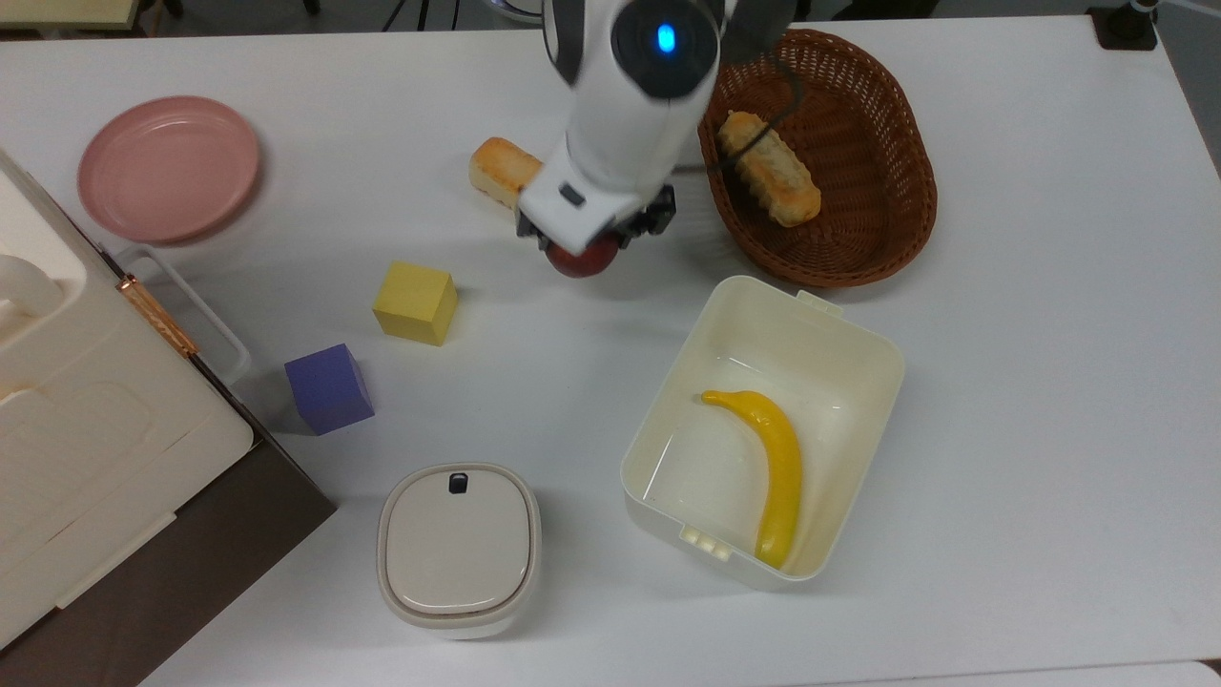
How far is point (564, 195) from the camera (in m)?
0.639
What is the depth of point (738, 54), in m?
0.623
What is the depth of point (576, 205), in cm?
63.8
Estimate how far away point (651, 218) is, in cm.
81.2
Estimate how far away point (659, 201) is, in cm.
76.5
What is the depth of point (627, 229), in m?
0.785
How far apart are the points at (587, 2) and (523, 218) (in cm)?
23.4
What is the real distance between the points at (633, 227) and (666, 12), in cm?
29.5
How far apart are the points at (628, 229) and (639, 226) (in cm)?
3.0
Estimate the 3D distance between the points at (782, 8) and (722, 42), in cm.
4.6
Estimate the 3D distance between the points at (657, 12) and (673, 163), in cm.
13.4
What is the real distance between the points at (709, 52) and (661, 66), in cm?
3.3
